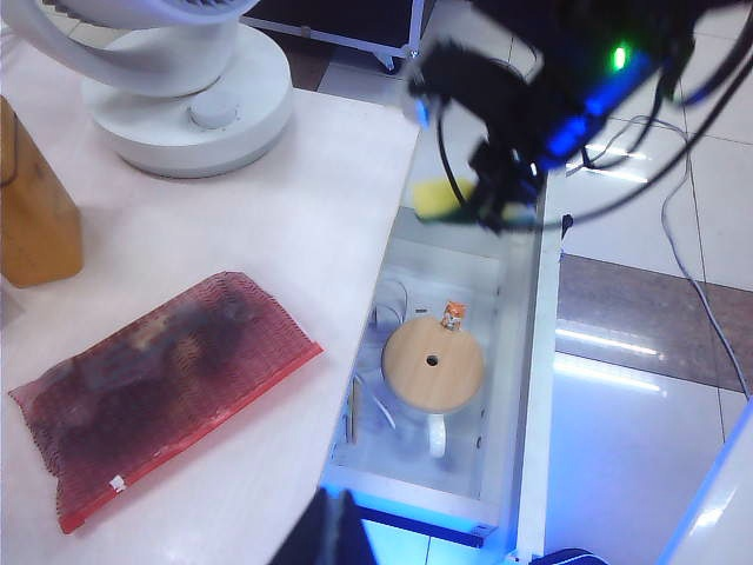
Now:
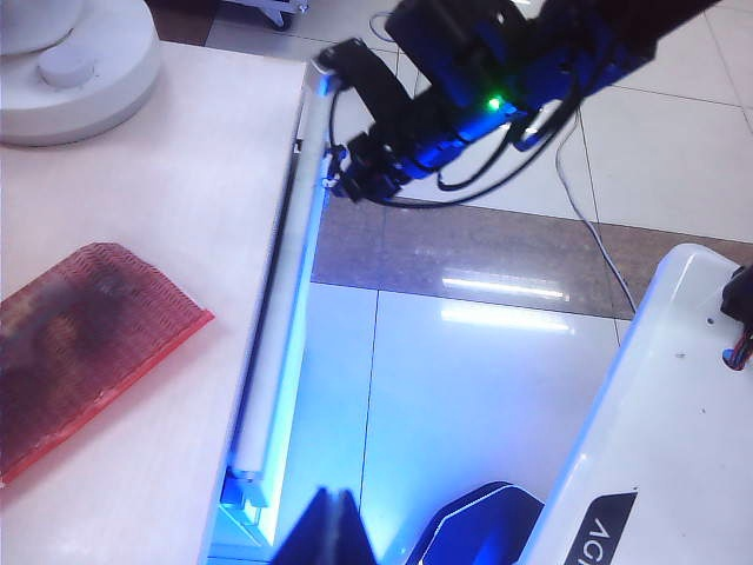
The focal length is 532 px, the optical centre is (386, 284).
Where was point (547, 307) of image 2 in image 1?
[643, 368]
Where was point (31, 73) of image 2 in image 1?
[182, 114]
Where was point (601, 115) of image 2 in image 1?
[713, 169]
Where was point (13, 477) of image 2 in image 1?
[133, 481]
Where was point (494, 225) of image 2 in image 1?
[590, 275]
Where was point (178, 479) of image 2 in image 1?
[277, 504]
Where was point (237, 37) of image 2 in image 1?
[348, 79]
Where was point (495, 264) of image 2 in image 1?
[589, 316]
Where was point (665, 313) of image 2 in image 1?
out of view
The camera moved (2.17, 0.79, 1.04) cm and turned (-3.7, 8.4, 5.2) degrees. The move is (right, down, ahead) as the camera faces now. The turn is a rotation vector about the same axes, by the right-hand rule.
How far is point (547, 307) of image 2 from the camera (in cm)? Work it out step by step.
Match in image 1: (643, 368)
Lens distortion: small
Without the rotation = (643, 368) rotated by (3.7, -8.4, -5.2) degrees = (556, 311)
Shift in x = 556 - 547 = 9 px, too small to triangulate
Depth by eye ≈ 136.7 cm
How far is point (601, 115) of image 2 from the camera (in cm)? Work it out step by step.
Match in image 1: (713, 169)
Lens distortion: small
Without the rotation = (713, 169) rotated by (3.7, -8.4, -5.2) degrees = (606, 118)
Shift in x = 606 - 601 = 5 px, too small to triangulate
Depth by eye ≈ 177.6 cm
